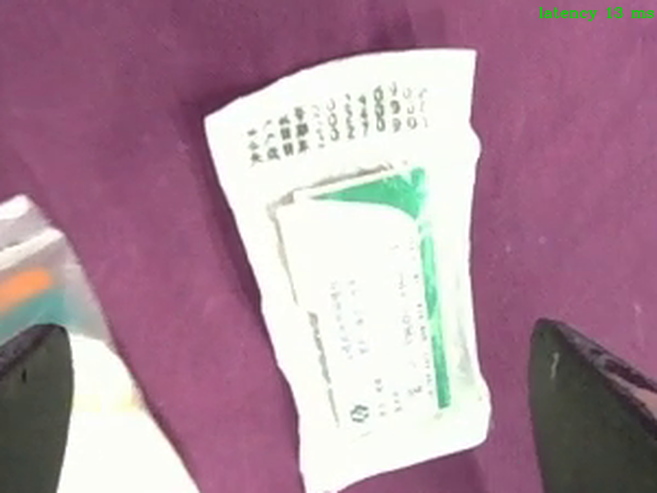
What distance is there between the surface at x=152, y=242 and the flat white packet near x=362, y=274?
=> about 5.1 centimeters
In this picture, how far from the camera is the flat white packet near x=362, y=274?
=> about 22.7 centimeters
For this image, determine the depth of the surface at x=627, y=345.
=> about 29.0 centimeters
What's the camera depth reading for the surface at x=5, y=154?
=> about 18.4 centimeters
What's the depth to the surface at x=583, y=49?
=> about 22.6 centimeters
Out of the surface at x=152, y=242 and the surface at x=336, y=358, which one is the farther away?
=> the surface at x=336, y=358
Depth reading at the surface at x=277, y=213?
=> about 21.0 centimeters
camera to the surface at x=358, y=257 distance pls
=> about 22.3 centimeters
